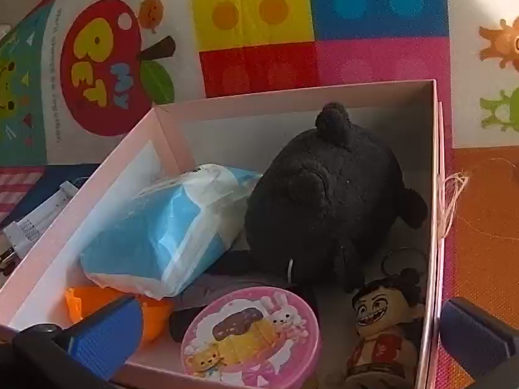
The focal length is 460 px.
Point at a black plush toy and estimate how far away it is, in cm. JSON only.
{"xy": [329, 198], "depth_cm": 19.5}
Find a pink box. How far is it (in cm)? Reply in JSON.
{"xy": [243, 131], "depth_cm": 30.4}
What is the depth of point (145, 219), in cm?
23.0
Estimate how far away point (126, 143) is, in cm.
28.7
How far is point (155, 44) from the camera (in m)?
0.37
